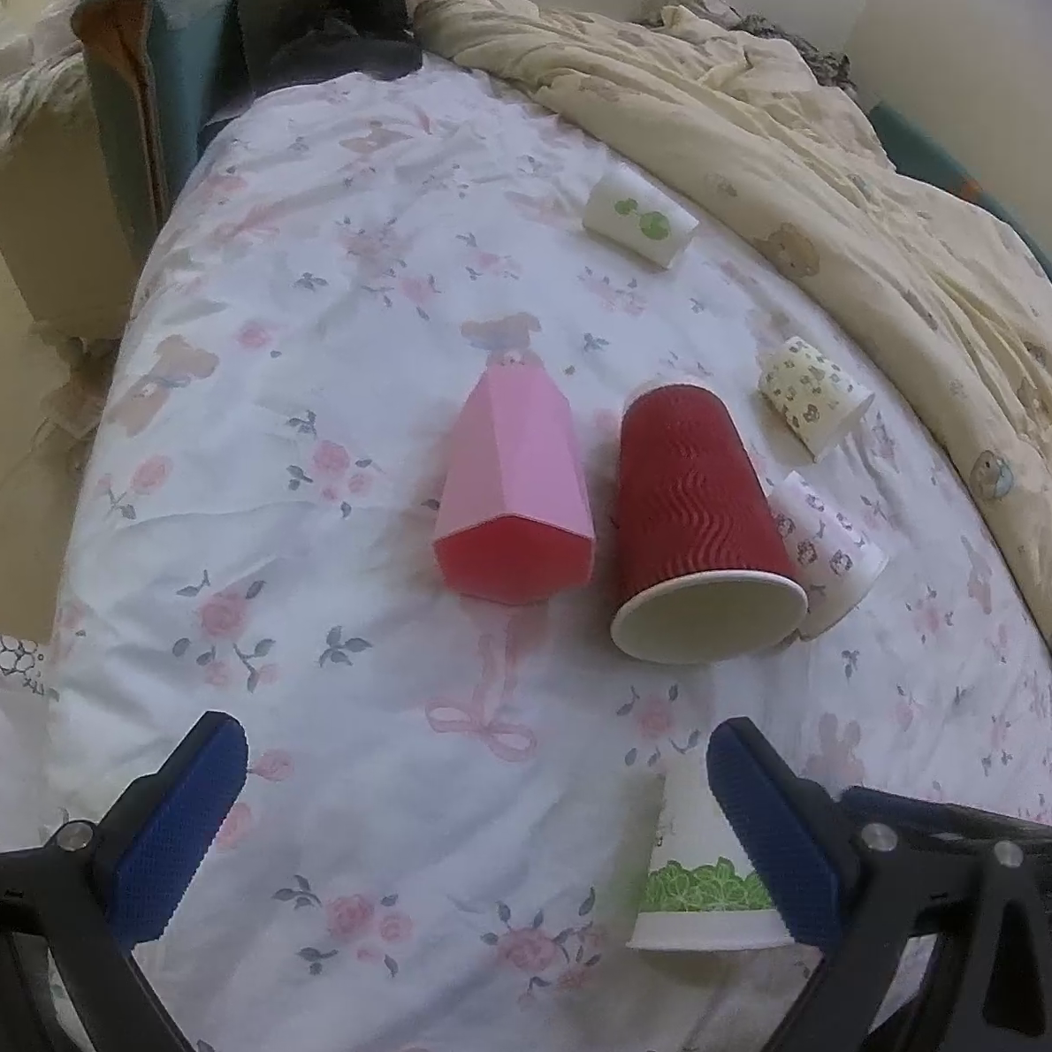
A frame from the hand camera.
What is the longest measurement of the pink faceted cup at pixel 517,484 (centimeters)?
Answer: 10.6 centimeters
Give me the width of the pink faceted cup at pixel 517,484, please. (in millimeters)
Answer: 57 millimeters
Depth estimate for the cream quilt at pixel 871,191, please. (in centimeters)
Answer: 51.9 centimeters
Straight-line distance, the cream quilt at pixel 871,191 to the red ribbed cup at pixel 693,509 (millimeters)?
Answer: 829 millimeters
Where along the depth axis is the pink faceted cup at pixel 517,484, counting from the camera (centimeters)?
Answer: 19.8 centimeters
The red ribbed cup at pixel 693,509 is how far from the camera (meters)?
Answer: 0.202 meters
